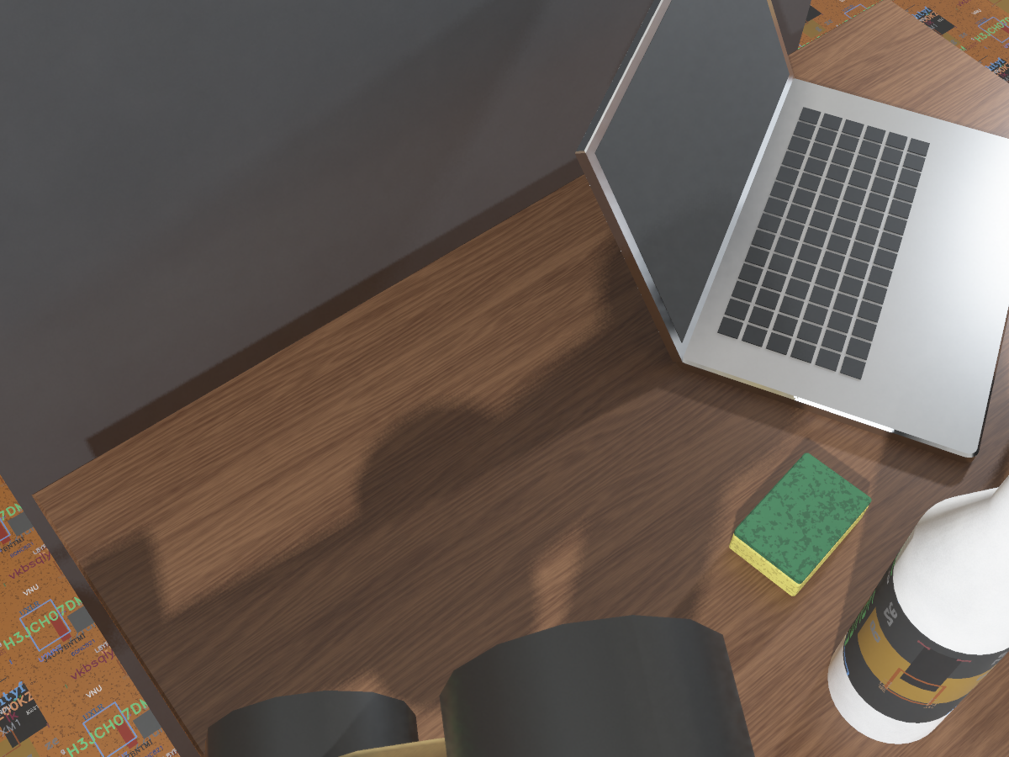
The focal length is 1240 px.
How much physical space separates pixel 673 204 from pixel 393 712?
50.5cm

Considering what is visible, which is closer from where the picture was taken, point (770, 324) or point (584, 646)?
point (584, 646)

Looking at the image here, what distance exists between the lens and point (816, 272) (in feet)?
3.20

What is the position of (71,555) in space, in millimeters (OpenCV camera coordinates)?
(-293, 120, 839)

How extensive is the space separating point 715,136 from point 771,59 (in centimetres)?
14.0

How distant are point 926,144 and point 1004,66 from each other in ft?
5.07

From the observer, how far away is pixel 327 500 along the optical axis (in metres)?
0.86

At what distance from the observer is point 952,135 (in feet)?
3.49

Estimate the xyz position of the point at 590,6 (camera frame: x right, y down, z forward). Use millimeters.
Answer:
(73, -314, 1045)

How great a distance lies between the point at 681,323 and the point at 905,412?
0.574 feet

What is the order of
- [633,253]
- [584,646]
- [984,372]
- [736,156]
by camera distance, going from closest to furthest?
1. [584,646]
2. [633,253]
3. [984,372]
4. [736,156]

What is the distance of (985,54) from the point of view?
2.43m

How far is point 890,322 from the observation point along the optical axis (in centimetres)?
94.9

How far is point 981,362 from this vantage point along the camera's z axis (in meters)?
0.93

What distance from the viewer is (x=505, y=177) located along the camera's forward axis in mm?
1141

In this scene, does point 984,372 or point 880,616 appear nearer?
point 880,616

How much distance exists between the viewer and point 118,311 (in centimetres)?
92.8
